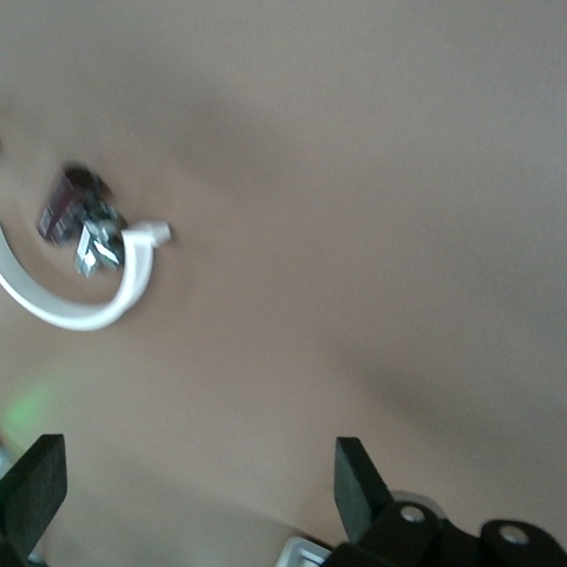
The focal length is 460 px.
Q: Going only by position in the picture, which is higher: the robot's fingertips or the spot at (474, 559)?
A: the robot's fingertips
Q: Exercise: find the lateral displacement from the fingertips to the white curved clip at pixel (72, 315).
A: left: 127 mm
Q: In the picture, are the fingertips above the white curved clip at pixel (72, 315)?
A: no
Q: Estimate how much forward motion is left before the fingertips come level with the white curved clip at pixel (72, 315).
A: 238 mm
